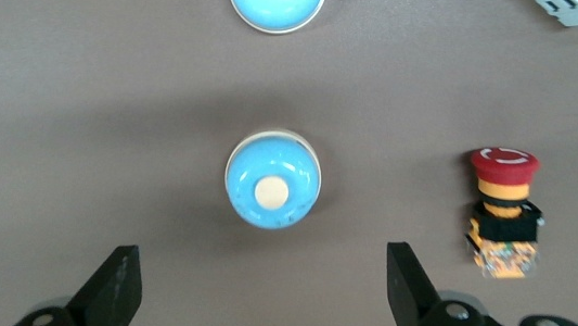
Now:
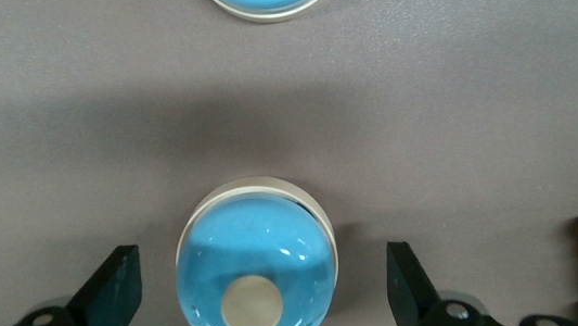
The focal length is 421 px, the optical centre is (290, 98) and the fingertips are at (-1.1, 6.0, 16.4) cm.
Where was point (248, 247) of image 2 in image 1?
[269, 162]
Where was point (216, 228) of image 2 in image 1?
[250, 153]
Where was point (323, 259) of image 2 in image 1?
[311, 170]
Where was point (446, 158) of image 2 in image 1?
[386, 116]
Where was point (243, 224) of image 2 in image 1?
[266, 151]
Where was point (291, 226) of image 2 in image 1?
[293, 153]
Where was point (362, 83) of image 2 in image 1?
[336, 70]
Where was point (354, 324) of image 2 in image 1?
[327, 217]
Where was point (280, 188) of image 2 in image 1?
[286, 132]
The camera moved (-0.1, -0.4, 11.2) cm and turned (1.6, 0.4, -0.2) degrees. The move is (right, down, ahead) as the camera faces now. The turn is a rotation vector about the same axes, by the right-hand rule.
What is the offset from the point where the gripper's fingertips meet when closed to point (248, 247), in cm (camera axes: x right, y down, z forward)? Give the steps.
In image 1: (269, 162)
Lens distortion: small
Without the rotation = (269, 162) rotated by (-1.6, -0.4, 0.2) degrees = (266, 174)
Disparity in y = 174 - 247 = -73 px
Pixels from centre = 174 - 98 = 76 px
Depth = (focal length × move down - pixels from centre × move ahead) / disparity = (421 × (-0.4) - 76 × 11.2) / (-73) = (-168.4 - 851.2) / (-73) = -1019.6 / (-73) = 14.0 cm
Right of the camera = (x - centre x) × depth / focal length = (248 - 290) × 14.0 / 421 = -1.4 cm
Down from the camera = (y - centre y) × depth / focal length = (247 - 98) × 14.0 / 421 = 5.0 cm
Offset = (right, down, depth) - fingertips = (-1.4, 5.0, 14.0) - (-1.1, 6.0, 16.4) = (-0.3, -1.0, -2.4) cm
If I closed now, would that point be between the fingertips? maybe
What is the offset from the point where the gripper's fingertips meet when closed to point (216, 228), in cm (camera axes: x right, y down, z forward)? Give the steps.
In image 1: (250, 153)
Lens distortion: small
Without the rotation = (250, 153) rotated by (-1.6, -0.4, 0.2) degrees = (247, 165)
Disparity in y = 165 - 228 = -63 px
Pixels from centre = 165 - 98 = 67 px
Depth = (focal length × move down - pixels from centre × move ahead) / disparity = (421 × (-0.4) - 67 × 11.2) / (-63) = (-168.4 - 750.4) / (-63) = -918.8 / (-63) = 14.6 cm
Right of the camera = (x - centre x) × depth / focal length = (216 - 290) × 14.6 / 421 = -2.6 cm
Down from the camera = (y - centre y) × depth / focal length = (228 - 98) × 14.6 / 421 = 4.5 cm
Offset = (right, down, depth) - fingertips = (-2.6, 4.5, 14.6) - (-1.1, 6.0, 16.4) = (-1.5, -1.5, -1.8) cm
If I closed now, would that point be between the fingertips? maybe
